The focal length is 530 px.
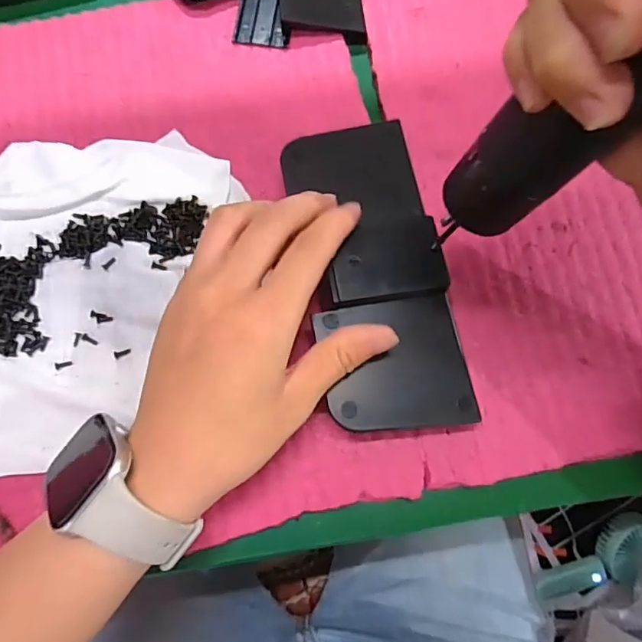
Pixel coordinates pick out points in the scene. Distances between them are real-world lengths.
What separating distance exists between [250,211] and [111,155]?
11.3cm

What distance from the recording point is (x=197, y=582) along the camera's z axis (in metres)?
0.47

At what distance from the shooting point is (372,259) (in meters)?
0.26

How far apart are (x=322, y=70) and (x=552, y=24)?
0.21 m

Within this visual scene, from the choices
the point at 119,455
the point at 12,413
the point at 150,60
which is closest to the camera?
the point at 119,455

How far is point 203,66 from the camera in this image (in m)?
0.32

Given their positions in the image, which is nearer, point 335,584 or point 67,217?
point 67,217

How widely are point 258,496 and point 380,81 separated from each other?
0.25 meters

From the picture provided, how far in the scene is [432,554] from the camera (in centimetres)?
46.0

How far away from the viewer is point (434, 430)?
271mm

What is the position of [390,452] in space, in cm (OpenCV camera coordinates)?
(3.4, 6.5, 26.8)

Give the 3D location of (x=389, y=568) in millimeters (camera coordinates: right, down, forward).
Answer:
(58, 210, 464)

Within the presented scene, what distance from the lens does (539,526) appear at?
2.894ft

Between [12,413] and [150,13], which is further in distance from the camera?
[150,13]

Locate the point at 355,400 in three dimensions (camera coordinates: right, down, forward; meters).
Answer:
(0.016, 0.037, 0.252)

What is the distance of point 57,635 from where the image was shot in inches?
8.47

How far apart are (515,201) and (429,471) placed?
0.14 meters

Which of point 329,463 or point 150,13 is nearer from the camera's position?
point 329,463

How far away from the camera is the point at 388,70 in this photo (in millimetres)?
325

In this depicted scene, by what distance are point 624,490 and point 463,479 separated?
3.39 inches

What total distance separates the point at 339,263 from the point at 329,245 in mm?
26

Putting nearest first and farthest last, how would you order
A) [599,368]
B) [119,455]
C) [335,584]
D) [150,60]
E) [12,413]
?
[119,455] → [12,413] → [599,368] → [150,60] → [335,584]

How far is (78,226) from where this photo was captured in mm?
282
